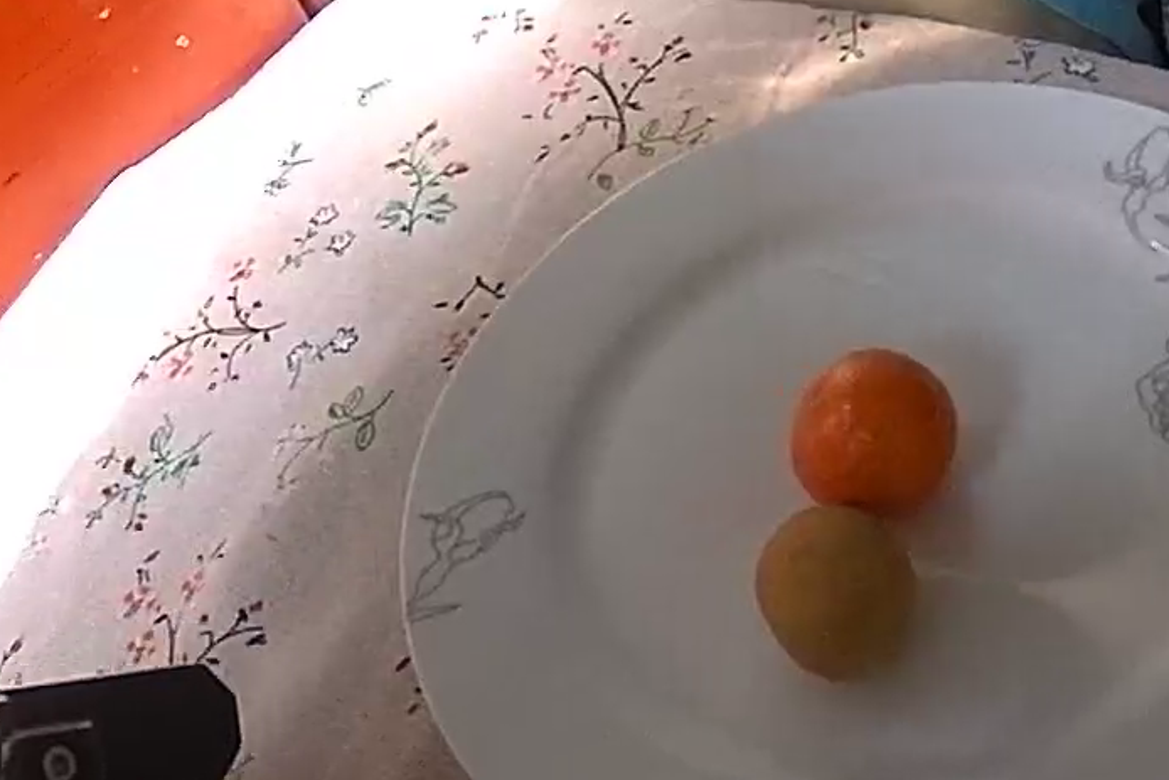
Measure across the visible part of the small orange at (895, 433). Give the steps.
Real size ≈ 3.0 cm
Edge pixels: (794, 415), (955, 444)
Size in the image = √((955 − 794)² + (444 − 415)²) = 164 px
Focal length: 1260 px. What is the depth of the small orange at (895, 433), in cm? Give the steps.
Distance = focal length × real size ÷ size in the image = 1260 × 3.0 ÷ 164 = 23.0 cm
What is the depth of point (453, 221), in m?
0.345
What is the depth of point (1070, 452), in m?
0.228
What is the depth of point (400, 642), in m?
0.266
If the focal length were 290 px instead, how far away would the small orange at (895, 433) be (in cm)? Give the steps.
Distance = focal length × real size ÷ size in the image = 290 × 3.0 ÷ 164 = 5.3 cm
